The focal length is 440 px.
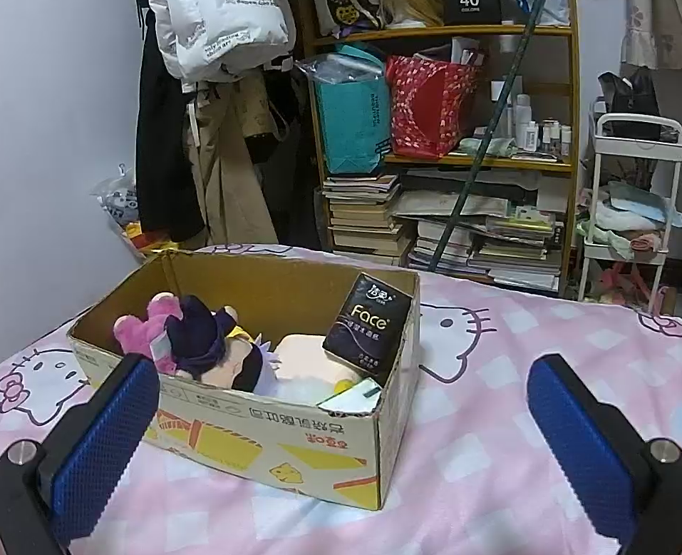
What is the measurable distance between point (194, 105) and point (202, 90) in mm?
45

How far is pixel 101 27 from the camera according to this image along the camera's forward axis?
3.446 ft

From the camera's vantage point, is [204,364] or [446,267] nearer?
[204,364]

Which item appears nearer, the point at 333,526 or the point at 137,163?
the point at 333,526

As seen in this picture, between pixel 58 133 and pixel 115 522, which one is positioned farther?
pixel 58 133

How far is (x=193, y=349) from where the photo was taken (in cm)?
27.8

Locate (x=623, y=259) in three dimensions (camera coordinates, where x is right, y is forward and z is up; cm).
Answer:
(59.2, 78.6, 2.3)

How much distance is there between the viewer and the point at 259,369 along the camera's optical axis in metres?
0.306

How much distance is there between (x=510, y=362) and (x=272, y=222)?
0.970m

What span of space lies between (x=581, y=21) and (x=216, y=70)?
0.974 meters

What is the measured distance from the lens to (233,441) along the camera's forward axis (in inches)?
10.87

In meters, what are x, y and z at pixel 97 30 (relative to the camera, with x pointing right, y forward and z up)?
(-0.759, 1.046, 0.738)

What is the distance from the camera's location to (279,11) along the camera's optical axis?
0.834 m

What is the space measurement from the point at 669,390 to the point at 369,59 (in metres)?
0.964

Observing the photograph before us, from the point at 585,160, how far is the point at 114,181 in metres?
1.314

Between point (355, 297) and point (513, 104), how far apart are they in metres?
0.897

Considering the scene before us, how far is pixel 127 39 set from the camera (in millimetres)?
1137

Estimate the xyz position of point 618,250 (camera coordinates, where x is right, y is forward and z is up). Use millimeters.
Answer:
(573, 781, 41)

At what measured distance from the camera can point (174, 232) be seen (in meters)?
1.198

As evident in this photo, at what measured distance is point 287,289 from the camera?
1.237 ft

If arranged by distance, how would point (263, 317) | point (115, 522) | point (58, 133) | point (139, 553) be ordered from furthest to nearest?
point (58, 133)
point (263, 317)
point (115, 522)
point (139, 553)

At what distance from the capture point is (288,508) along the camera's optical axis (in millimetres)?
285

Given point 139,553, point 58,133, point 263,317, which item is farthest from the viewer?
point 58,133
